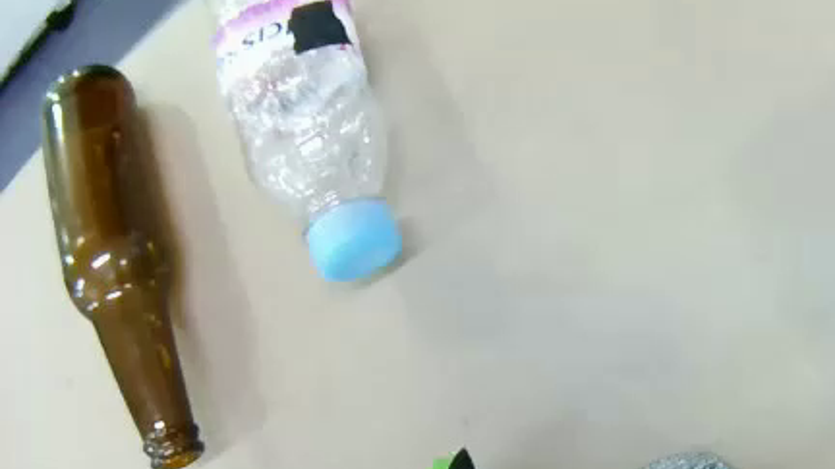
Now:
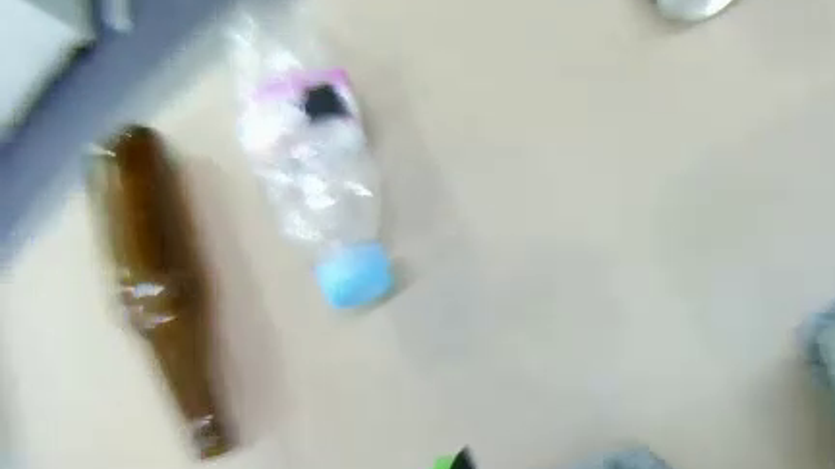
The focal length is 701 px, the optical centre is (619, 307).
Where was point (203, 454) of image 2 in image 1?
[165, 462]
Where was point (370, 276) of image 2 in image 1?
[371, 240]
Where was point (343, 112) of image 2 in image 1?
[339, 38]
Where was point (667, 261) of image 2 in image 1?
[748, 225]
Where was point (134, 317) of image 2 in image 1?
[85, 293]
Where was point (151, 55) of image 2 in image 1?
[132, 19]
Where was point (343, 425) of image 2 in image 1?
[337, 425]
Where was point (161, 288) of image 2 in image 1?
[116, 258]
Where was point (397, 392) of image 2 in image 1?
[404, 385]
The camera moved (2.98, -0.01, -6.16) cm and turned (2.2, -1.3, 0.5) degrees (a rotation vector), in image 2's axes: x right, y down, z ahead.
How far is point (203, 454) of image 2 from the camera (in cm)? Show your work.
Match in image 1: (165, 462)
Lens distortion: too large to triangulate
Depth by eye ~ 30.9 cm
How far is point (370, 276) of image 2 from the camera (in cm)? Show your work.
Match in image 1: (371, 240)
Lens distortion: too large to triangulate
Depth by eye ~ 29.8 cm
